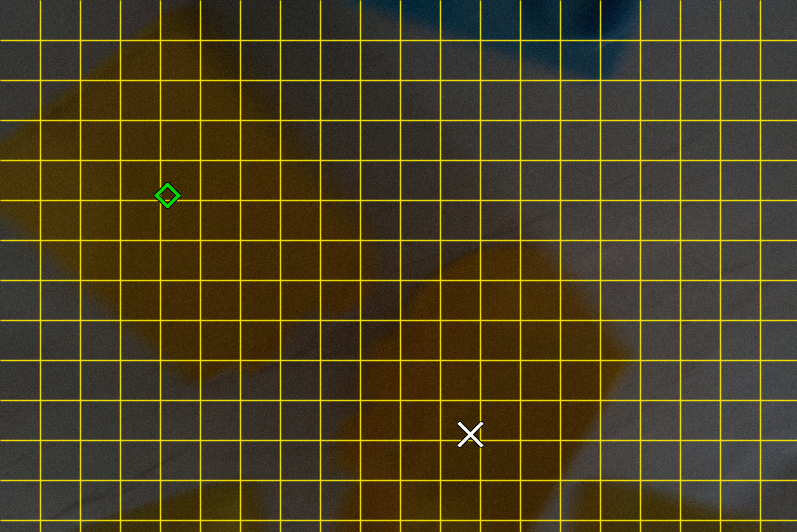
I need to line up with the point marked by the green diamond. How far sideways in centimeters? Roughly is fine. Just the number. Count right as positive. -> -3
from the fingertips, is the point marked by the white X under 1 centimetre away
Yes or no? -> No
